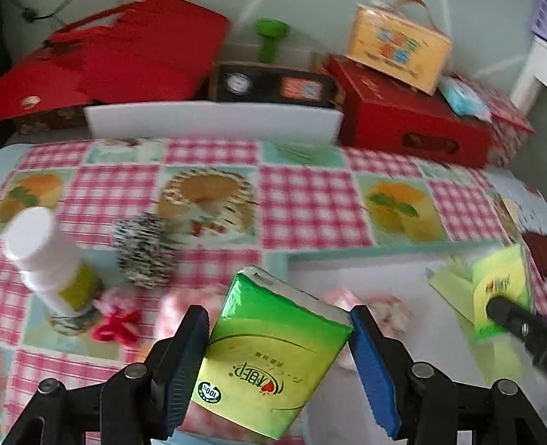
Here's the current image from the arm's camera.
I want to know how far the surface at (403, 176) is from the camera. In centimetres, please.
Roughly 40.6 centimetres.
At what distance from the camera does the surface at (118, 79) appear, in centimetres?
Roughly 38.3 centimetres.
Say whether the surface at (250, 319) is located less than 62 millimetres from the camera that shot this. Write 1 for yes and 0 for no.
0
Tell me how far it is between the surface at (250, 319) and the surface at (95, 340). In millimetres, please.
Roughly 205 millimetres.
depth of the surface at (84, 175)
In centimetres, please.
Roughly 34.0 centimetres.
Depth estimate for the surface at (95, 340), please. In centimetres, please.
Roughly 22.3 centimetres.
